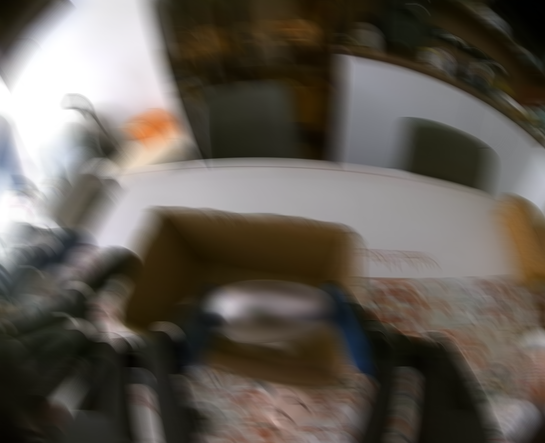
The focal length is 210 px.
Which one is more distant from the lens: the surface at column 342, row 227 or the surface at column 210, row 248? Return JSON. {"estimate": "surface at column 210, row 248"}
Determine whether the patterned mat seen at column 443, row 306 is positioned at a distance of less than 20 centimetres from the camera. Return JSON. {"estimate": false}
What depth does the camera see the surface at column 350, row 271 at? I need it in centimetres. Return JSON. {"estimate_cm": 19.1}
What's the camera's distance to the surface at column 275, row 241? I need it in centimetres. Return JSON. {"estimate_cm": 23.3}
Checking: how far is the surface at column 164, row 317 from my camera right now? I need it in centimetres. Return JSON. {"estimate_cm": 25.1}
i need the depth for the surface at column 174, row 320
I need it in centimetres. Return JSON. {"estimate_cm": 27.7}
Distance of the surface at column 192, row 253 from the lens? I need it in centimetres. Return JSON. {"estimate_cm": 31.5}
